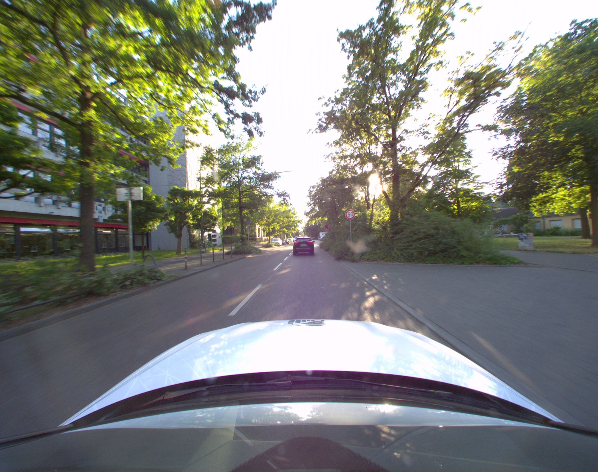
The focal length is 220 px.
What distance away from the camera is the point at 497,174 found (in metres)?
16.2

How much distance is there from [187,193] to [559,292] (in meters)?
24.3

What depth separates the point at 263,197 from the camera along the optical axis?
23293 millimetres

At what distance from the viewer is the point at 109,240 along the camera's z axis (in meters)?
28.6

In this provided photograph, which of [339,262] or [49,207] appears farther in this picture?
[49,207]

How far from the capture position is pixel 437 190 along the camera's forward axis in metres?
27.5

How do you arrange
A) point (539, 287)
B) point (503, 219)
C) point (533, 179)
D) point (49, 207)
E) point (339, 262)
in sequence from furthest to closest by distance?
point (503, 219) > point (49, 207) > point (533, 179) > point (339, 262) > point (539, 287)

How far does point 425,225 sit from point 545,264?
4.29m

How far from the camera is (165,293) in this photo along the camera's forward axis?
6.46m

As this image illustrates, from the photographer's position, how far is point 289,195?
22384 millimetres

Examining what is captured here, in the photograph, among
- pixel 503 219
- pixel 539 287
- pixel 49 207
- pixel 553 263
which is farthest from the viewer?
pixel 503 219

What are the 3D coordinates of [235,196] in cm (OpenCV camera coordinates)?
(-666, -370, 2188)

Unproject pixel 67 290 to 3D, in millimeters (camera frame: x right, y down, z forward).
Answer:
(-5759, 1347, 5460)

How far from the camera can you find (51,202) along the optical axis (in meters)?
18.7

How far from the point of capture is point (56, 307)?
502cm

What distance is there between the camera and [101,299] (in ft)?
18.7

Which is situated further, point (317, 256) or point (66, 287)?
point (317, 256)

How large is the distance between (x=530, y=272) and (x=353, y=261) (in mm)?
7047

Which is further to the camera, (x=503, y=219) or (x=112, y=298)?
(x=503, y=219)

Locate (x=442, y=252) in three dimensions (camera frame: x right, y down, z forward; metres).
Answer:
(6.45, 0.81, 10.35)

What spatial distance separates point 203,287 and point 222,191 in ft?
54.8

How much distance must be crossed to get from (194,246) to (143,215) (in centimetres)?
1309

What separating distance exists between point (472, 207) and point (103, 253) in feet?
127
